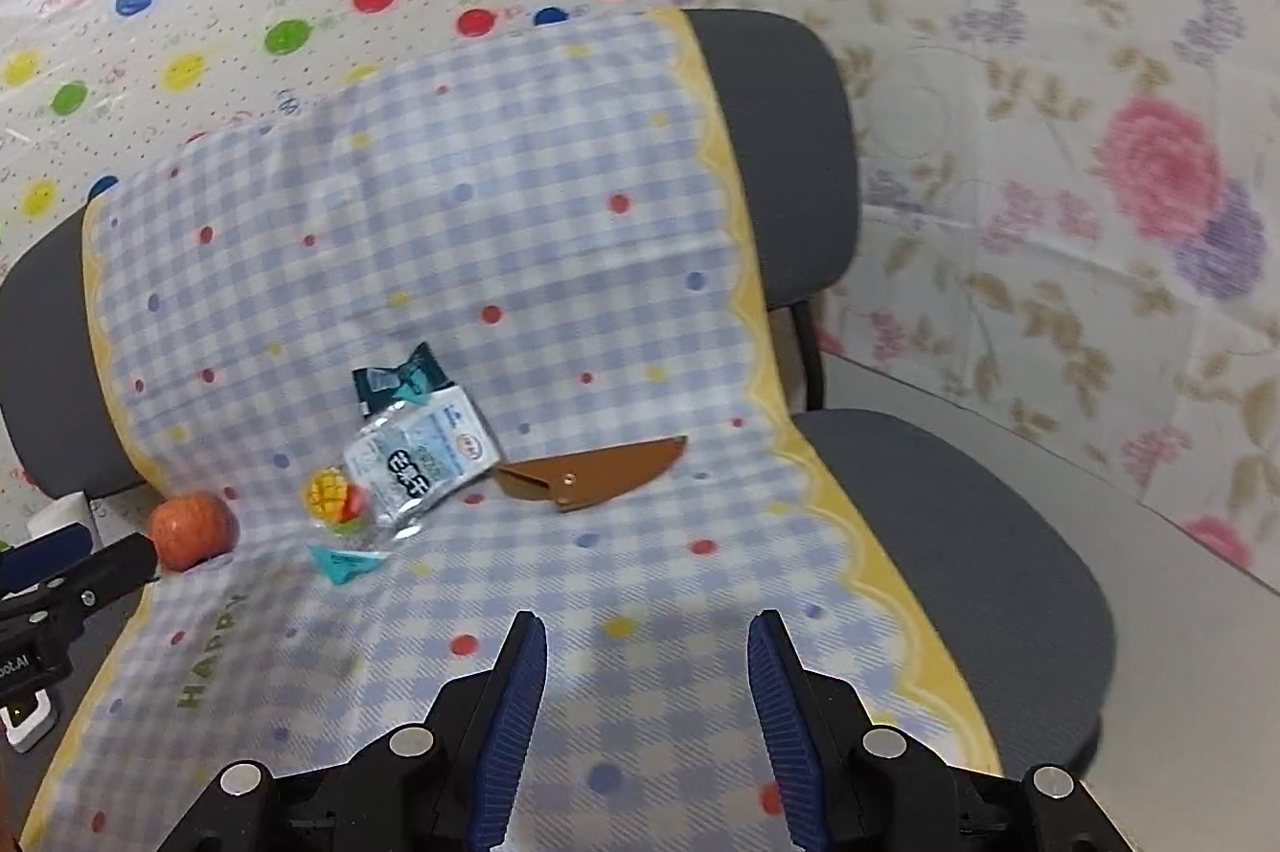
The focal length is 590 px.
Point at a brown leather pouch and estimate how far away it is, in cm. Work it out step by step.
Location: (594, 473)
Endpoints: (506, 492), (672, 465)
Size in the image = sqrt((672 - 506)^2 + (492 - 465)^2) = 168 px
True size: about 12.5 cm
Depth = focal length * true size / size in the image = 590 * 12.5 / 168 = 43.9 cm
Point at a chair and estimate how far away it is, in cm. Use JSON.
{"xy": [971, 521], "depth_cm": 32.4}
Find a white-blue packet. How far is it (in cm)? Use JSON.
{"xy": [426, 454], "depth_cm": 40.7}
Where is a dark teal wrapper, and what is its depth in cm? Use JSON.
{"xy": [398, 387], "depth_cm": 42.9}
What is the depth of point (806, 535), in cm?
34.6
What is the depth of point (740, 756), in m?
0.232
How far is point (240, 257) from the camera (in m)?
0.360
